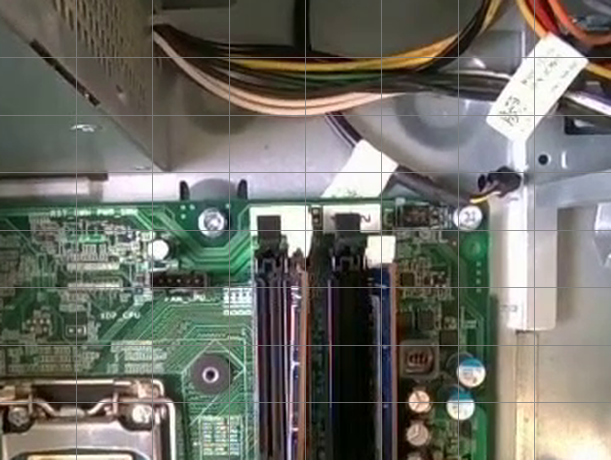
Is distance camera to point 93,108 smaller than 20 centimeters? Yes
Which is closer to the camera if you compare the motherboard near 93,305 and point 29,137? Point 29,137
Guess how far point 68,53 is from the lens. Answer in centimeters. 8.8 centimeters
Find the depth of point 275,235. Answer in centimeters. 17.5 centimeters
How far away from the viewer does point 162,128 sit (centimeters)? 18.4 centimeters
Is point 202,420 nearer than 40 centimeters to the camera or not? Yes
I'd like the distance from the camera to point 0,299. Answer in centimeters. 18.3 centimeters
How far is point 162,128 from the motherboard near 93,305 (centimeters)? 5.4 centimeters
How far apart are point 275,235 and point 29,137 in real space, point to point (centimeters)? 6.8 centimeters
